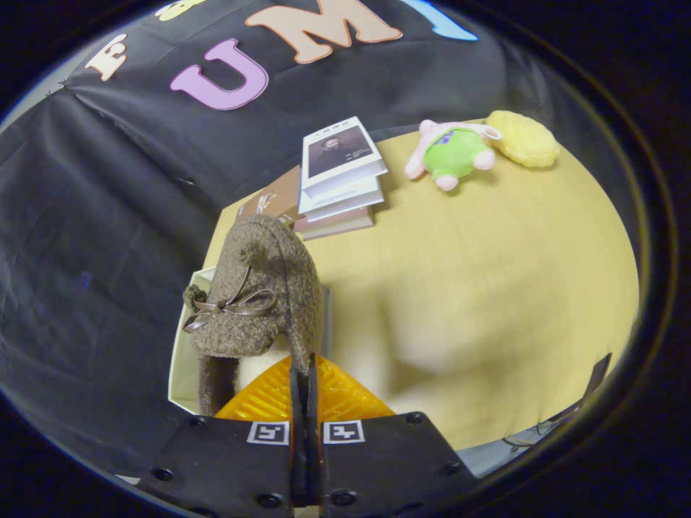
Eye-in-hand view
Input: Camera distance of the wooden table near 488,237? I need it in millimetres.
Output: 353 millimetres
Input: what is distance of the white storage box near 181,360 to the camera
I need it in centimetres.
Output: 27.6 centimetres
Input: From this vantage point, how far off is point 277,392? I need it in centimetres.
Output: 9.7 centimetres
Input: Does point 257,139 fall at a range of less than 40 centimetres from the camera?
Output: No
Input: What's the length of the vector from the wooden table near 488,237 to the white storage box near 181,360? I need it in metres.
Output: 0.557 metres
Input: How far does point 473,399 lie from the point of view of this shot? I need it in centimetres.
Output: 23.7 centimetres
